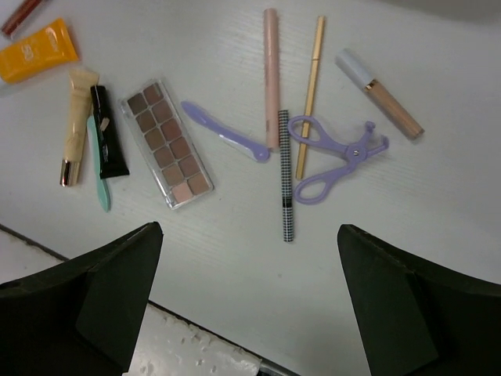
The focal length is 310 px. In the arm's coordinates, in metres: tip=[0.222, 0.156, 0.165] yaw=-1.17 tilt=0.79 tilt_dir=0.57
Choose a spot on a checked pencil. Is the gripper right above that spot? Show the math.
Checked pencil: pixel (286, 176)
Spot straight below the gripper: (278, 194)
Gap right in the image ≈ 0.008 m
Gap up in the image ≈ 0.018 m
Image right, in the arm's axes = (cos(yaw), sin(yaw)) = (cos(-1.17), sin(-1.17)) = (0.390, -0.921)
Image up, in the arm's axes = (-sin(yaw), cos(yaw)) = (0.921, 0.390)
Move = gap right · image right + gap up · image up = 0.008 · (0.390, -0.921) + 0.018 · (0.921, 0.390) = (0.020, 0.000) m
New position = tip + move = (0.222, 0.156) + (0.020, 0.000) = (0.242, 0.156) m
Length of the move = √(0.020² + 0.000²) = 0.02000 m
Lined up (within 0.02 m)? 0.02000 ≥ 0.02, so no
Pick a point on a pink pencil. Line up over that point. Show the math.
Pink pencil: pixel (271, 74)
Spot straight below the gripper: (278, 194)
Gap right in the image ≈ -0.005 m
Gap up in the image ≈ 0.115 m
Image right, in the arm's axes = (cos(yaw), sin(yaw)) = (cos(-1.17), sin(-1.17)) = (0.390, -0.921)
Image up, in the arm's axes = (-sin(yaw), cos(yaw)) = (0.921, 0.390)
Move = gap right · image right + gap up · image up = -0.005 · (0.390, -0.921) + 0.115 · (0.921, 0.390) = (0.104, 0.049) m
New position = tip + move = (0.222, 0.156) + (0.104, 0.049) = (0.326, 0.205) m
Length of the move = √(0.104² + 0.049²) = 0.115 m
Lined up to begin with (within 0.02 m)? 0.115 ≥ 0.02, so no
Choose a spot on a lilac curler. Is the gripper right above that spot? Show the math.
Lilac curler: pixel (356, 152)
Spot straight below the gripper: (278, 194)
Gap right in the image ≈ 0.073 m
Gap up in the image ≈ 0.041 m
Image right, in the arm's axes = (cos(yaw), sin(yaw)) = (cos(-1.17), sin(-1.17)) = (0.390, -0.921)
Image up, in the arm's axes = (-sin(yaw), cos(yaw)) = (0.921, 0.390)
Move = gap right · image right + gap up · image up = 0.073 · (0.390, -0.921) + 0.041 · (0.921, 0.390) = (0.066, -0.051) m
New position = tip + move = (0.222, 0.156) + (0.066, -0.051) = (0.288, 0.105) m
Length of the move = √(0.066² + (-0.051)²) = 0.083 m
Lined up (within 0.02 m)? 0.083 ≥ 0.02, so no
